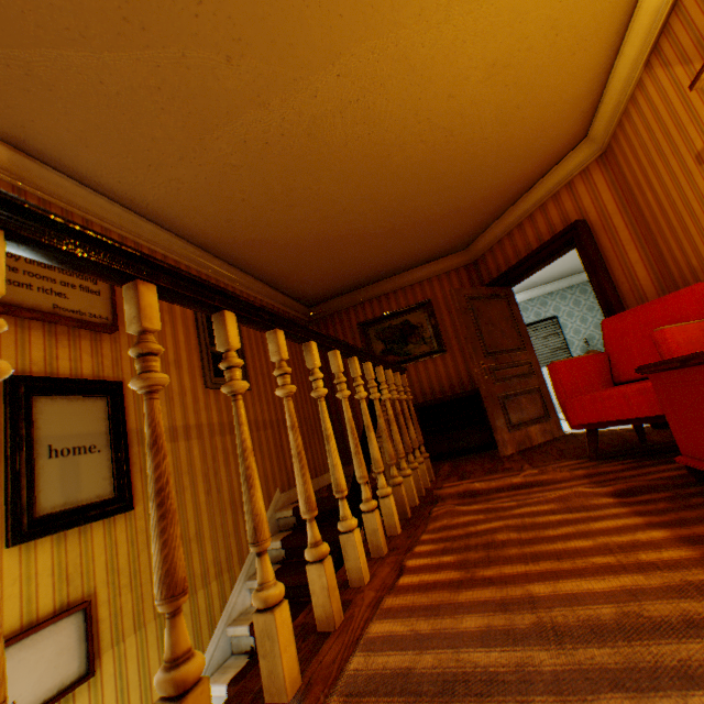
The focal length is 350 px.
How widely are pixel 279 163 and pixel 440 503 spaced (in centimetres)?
324

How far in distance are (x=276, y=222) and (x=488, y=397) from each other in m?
3.37

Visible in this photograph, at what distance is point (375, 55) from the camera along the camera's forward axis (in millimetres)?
2523

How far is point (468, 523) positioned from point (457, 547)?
1.07 ft

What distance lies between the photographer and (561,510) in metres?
1.86

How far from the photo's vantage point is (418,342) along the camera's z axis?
20.0ft

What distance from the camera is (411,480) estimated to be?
295 cm

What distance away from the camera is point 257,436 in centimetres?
438

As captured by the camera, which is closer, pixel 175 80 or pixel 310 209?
pixel 175 80

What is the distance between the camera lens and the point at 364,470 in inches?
80.8

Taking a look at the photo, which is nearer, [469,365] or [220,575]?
[220,575]

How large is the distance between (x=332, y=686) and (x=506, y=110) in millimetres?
4212

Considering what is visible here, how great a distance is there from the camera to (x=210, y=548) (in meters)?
3.24

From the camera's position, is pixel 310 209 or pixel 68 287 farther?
pixel 310 209

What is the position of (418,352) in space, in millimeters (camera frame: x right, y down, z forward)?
(1151, 10, 6086)

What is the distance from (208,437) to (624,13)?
501cm

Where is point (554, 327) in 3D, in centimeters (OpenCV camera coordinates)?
(516, -63, 895)

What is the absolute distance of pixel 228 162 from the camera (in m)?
3.12

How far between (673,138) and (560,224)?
1632mm

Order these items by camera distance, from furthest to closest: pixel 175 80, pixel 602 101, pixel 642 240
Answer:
pixel 642 240 → pixel 602 101 → pixel 175 80

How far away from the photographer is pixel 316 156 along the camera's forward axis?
329 cm

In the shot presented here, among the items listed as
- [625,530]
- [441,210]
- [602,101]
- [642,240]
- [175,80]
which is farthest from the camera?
[441,210]

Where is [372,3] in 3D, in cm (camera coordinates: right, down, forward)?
(13, -219, 221)
